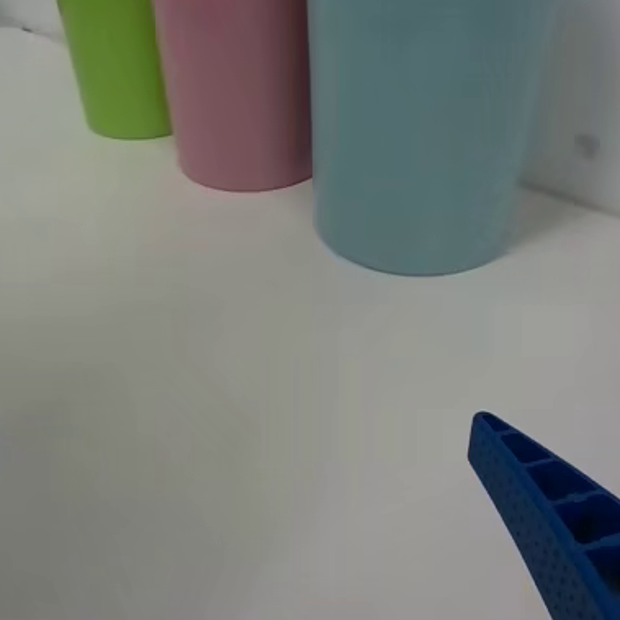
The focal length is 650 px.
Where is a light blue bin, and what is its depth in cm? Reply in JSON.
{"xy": [426, 49], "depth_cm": 36.5}
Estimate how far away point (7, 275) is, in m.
0.502
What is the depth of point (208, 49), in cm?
50.9
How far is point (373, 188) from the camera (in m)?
0.433
